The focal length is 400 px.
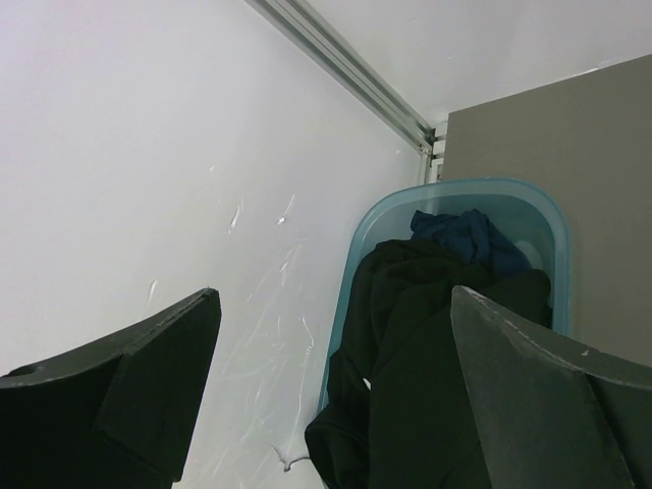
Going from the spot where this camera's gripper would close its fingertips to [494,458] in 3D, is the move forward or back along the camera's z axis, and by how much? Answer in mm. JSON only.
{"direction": "back", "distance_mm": 42}

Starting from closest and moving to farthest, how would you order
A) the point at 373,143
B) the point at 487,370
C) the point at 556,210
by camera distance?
the point at 487,370 → the point at 556,210 → the point at 373,143

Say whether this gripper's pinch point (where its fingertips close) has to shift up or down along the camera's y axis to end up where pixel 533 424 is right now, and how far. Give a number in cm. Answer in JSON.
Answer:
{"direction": "down", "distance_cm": 2.0}

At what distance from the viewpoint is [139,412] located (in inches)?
3.51

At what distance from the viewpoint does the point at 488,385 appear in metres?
0.111

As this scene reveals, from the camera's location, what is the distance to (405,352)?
368 mm

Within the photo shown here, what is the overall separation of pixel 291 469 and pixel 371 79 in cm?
48.0

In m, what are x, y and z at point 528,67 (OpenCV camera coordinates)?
(0.232, -0.209, 0.465)

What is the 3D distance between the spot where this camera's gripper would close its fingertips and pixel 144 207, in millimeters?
246

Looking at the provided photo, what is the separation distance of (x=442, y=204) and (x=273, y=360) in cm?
25.6

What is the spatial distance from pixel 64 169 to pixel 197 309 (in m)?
0.239

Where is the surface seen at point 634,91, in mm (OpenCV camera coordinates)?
(318, -162, 413)

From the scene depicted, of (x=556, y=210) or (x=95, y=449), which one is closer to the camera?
(x=95, y=449)

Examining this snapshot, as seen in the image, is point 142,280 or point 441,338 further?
point 441,338

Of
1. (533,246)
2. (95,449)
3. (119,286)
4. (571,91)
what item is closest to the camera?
(95,449)

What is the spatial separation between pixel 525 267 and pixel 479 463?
199 millimetres

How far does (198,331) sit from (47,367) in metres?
0.052

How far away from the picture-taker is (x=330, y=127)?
0.495 meters

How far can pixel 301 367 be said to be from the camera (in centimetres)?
45.1

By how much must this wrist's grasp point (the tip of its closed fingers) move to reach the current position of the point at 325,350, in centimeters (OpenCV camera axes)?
(-0.8, 10.9, 33.2)

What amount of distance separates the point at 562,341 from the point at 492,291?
0.969 ft

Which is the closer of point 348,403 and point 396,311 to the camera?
point 396,311

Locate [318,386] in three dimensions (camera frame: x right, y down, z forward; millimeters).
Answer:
(-15, 167, 470)

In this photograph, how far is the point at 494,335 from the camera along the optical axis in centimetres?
10.7

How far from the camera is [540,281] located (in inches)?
14.26

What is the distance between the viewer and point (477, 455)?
33.9 cm

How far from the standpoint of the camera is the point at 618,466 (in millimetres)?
63
